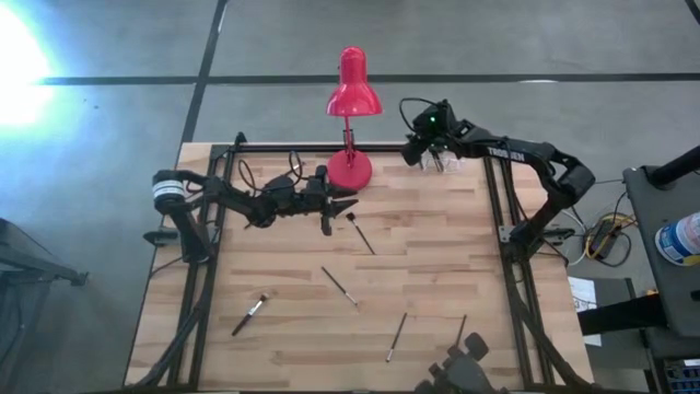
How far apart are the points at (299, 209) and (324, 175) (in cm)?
11.1
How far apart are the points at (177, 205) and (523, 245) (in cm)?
83.5
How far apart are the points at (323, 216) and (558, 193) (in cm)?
51.5
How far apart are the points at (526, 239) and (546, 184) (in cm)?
23.3
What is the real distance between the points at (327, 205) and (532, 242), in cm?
52.9
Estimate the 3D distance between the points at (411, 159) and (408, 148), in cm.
3.4
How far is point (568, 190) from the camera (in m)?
0.685
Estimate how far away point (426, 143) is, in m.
0.993
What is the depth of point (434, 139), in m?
0.948
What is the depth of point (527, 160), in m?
0.734
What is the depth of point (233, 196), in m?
0.785
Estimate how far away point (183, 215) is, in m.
0.772
